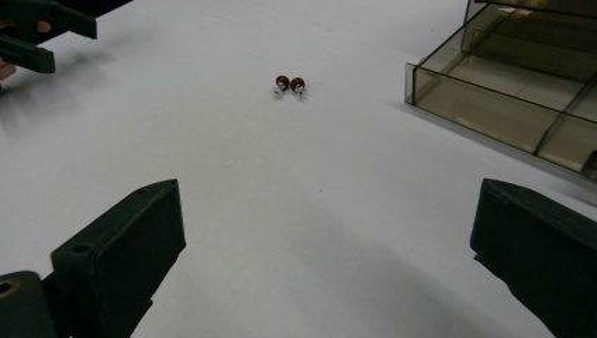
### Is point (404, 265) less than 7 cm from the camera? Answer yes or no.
No.

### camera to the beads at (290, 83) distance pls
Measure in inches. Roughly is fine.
9 in.

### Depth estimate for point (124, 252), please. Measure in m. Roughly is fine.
0.06 m.

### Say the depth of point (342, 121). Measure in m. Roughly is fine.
0.21 m.

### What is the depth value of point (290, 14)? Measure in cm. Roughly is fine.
34 cm.

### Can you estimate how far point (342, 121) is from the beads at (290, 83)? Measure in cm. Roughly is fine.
6 cm.

